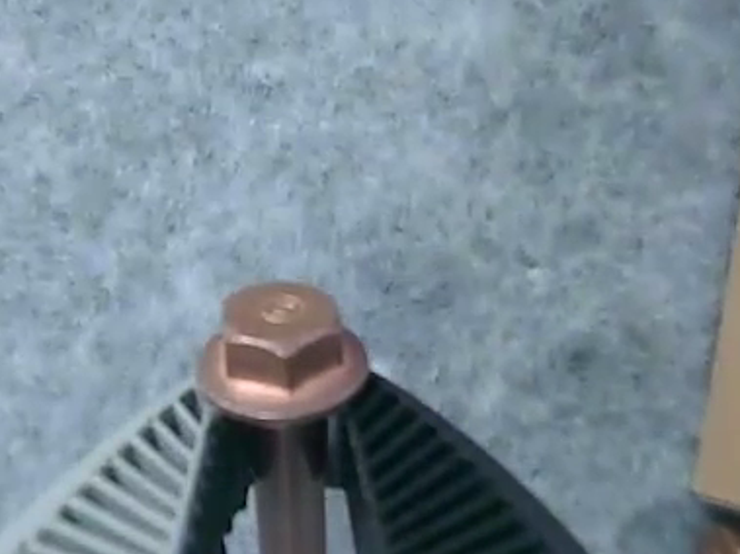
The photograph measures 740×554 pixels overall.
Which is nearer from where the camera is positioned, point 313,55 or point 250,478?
point 250,478

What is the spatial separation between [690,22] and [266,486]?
0.407 ft

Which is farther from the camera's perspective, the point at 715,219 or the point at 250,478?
the point at 715,219

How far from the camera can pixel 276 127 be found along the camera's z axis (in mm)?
161

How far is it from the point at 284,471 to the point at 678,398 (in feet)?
0.280

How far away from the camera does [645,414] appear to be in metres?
0.162

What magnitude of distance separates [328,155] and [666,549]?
0.307 ft

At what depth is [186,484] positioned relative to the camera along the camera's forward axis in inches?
3.75

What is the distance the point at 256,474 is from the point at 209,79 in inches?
3.13

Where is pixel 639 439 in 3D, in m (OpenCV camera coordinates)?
(0.049, 0.030, 0.161)

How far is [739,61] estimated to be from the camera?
17.4 cm

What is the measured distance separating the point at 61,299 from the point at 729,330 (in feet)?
0.388

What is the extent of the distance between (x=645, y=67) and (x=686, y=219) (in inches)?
1.21

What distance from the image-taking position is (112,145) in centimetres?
15.7

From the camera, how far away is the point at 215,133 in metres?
0.160

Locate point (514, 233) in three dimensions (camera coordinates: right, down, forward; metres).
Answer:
(0.027, -0.008, 0.164)

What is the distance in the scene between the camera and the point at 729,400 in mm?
153

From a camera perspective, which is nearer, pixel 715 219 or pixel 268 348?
pixel 268 348

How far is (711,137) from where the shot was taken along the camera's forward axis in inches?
6.74

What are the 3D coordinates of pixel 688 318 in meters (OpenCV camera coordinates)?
(0.059, 0.008, 0.165)

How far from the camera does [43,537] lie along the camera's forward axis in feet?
0.291
